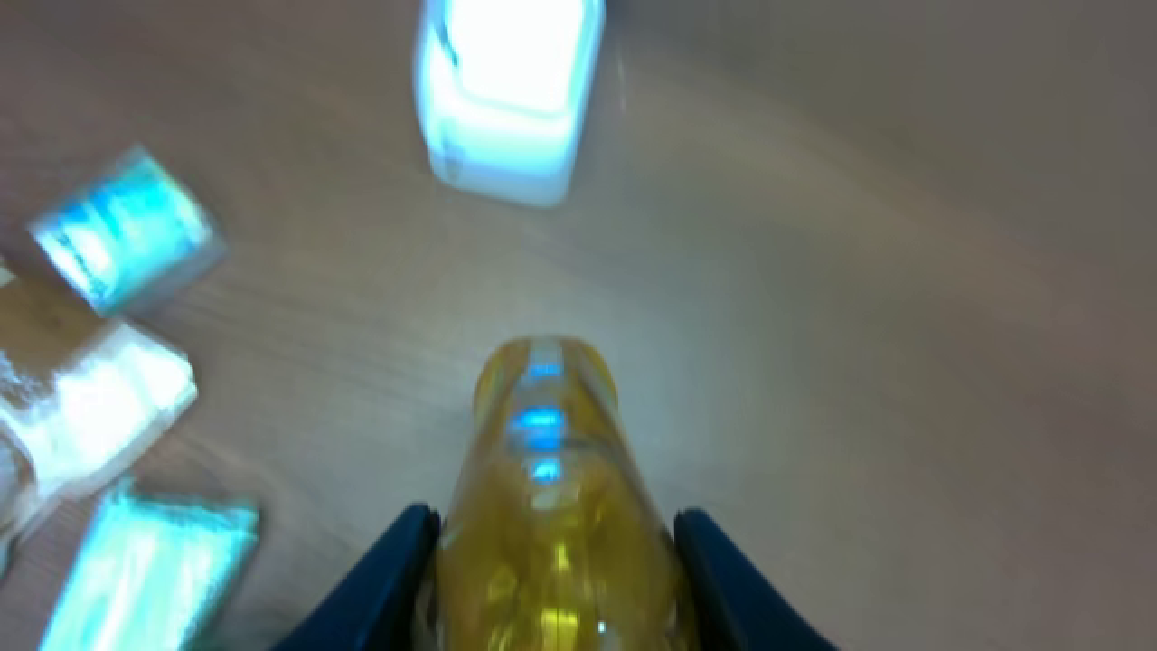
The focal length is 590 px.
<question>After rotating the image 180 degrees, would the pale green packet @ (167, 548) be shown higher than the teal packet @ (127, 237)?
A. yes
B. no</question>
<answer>A</answer>
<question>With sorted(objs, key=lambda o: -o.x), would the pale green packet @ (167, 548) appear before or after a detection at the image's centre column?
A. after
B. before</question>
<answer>A</answer>
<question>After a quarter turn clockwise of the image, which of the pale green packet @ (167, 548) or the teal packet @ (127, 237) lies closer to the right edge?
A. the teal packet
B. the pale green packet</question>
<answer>A</answer>
